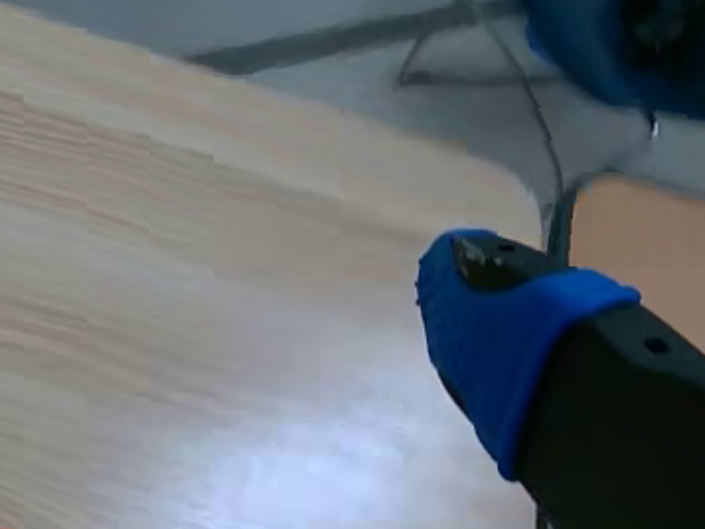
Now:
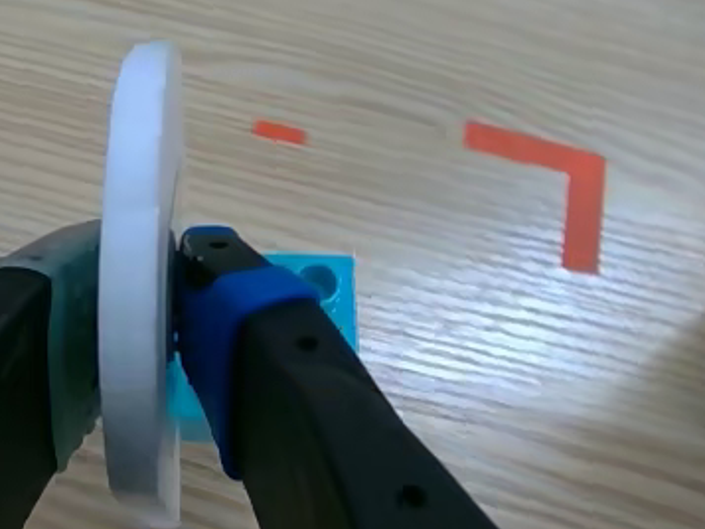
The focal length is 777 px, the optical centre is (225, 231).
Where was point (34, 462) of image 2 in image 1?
on the gripper
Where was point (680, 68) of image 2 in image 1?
[146, 480]
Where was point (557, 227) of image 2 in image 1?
out of view
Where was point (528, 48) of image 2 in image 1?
[41, 462]
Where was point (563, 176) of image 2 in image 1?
out of view
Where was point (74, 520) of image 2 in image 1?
out of view
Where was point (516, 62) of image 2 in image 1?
[29, 473]
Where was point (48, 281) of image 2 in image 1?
on the gripper
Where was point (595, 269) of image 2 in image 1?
out of view
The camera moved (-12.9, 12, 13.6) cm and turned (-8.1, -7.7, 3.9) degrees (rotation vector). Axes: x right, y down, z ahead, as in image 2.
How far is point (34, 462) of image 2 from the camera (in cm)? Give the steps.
In image 1: it moves with the camera, so can't triangulate
Depth ~ 10.4 cm
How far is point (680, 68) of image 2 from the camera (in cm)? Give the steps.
In image 1: (146, 480)
Lens distortion: small
With the camera's turn undone = (146, 480) rotated by (8.1, 7.7, -3.9) degrees = (265, 364)
Disparity in x = 265 - 680 = -415 px
Pixels from centre = 265 - 225 = 40 px
Depth = (focal length * move right - pixels from centre * move ahead) / disparity = (777 * (-12.9) - 40 * 13.6) / (-415) = (-10023.3 - 544) / (-415) = -10567.3 / (-415) = 25.5 cm
